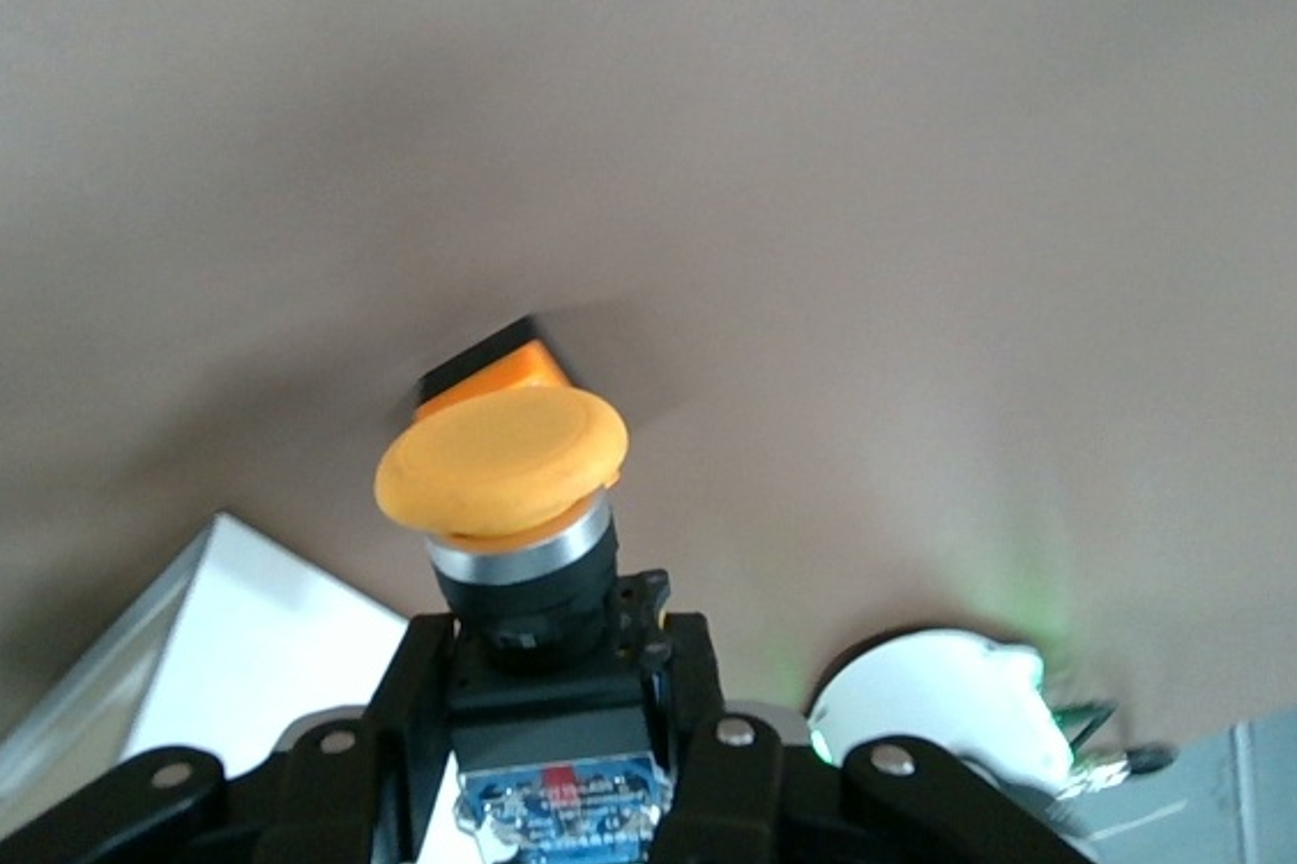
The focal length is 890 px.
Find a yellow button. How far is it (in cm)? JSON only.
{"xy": [496, 464], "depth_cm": 13.5}
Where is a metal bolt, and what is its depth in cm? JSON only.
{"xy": [890, 759], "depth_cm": 10.7}
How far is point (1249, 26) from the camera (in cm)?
44.1
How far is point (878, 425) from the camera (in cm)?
53.5
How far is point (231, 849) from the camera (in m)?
0.104
